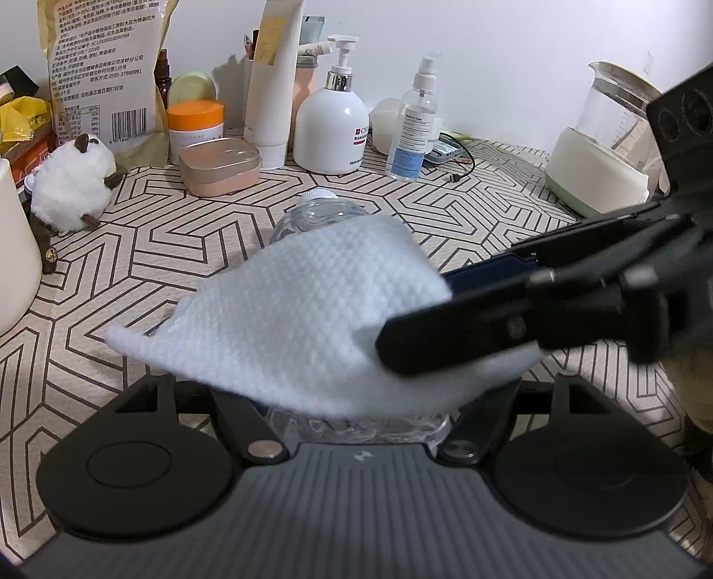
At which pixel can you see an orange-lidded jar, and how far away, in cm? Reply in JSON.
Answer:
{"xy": [196, 123], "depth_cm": 27.3}

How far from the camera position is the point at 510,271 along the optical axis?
0.421ft

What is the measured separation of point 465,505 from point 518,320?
4.4 cm

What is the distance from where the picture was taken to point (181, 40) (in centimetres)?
29.9

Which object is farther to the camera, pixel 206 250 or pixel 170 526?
pixel 206 250

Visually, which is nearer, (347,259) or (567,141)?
(347,259)

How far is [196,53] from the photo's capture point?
12.58 inches

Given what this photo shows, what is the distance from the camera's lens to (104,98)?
207mm

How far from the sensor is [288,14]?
0.22 meters

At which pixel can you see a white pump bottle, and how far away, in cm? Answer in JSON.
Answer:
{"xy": [330, 129], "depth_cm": 29.2}

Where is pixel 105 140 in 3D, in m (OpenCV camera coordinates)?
(-0.245, -0.133, 0.229)

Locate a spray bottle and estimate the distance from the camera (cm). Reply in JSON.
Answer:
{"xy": [412, 129], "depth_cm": 30.7}

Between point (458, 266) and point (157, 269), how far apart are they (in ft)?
0.71

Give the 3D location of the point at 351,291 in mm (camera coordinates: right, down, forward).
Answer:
(-3, 4, 104)

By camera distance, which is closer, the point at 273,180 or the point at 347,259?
the point at 347,259

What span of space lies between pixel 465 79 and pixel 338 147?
1.139ft

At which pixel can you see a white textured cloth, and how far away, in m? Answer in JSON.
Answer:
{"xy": [312, 312], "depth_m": 0.103}

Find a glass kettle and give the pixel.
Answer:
(608, 144)

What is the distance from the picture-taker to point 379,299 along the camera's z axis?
4.04 inches

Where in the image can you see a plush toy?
(71, 187)

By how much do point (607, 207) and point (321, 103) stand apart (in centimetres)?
38.2

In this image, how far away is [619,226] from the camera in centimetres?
10.5

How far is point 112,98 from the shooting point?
21.1 centimetres
